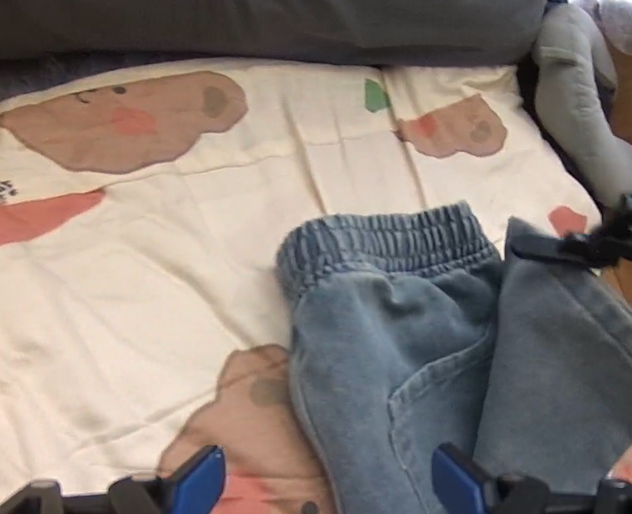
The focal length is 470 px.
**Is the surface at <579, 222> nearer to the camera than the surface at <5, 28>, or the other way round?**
surface at <5, 28>

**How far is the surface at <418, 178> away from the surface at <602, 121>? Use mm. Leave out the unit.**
310

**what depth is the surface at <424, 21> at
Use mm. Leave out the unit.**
454

